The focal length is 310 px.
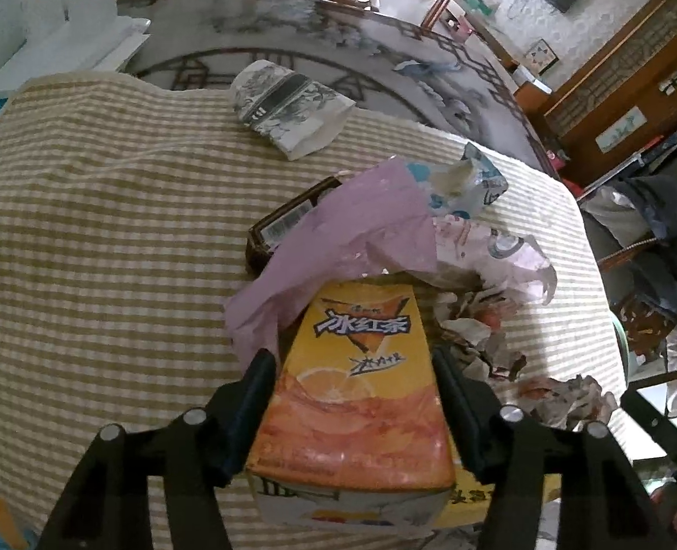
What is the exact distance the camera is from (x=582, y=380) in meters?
0.186

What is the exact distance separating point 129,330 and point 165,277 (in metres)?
0.041

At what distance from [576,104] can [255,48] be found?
2592mm

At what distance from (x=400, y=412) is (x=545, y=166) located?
488 millimetres

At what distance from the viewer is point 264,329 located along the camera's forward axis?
13.9 centimetres

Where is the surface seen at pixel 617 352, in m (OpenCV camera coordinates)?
(0.399, 0.113, 0.304)

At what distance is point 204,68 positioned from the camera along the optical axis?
251 millimetres

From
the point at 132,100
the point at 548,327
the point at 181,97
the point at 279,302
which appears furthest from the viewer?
the point at 548,327

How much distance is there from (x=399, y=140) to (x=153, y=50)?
0.306m

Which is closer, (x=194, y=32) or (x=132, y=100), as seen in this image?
(x=132, y=100)

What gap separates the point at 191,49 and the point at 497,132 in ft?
1.372

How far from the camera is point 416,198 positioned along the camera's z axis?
5.83 inches

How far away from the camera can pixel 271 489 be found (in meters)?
0.064

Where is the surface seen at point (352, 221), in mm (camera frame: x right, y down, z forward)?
(6, -24, 137)

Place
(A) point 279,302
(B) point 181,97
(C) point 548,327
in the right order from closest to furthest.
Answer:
1. (A) point 279,302
2. (B) point 181,97
3. (C) point 548,327

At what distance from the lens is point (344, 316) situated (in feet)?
0.416

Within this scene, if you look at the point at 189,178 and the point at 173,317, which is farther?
the point at 189,178

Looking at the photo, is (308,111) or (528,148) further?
(528,148)

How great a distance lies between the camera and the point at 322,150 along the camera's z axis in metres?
0.249

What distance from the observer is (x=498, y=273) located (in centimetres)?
21.7

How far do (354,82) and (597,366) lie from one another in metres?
0.451

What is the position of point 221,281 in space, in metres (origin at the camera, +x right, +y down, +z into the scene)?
(-0.073, 0.004, 0.186)

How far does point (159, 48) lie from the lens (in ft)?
0.808
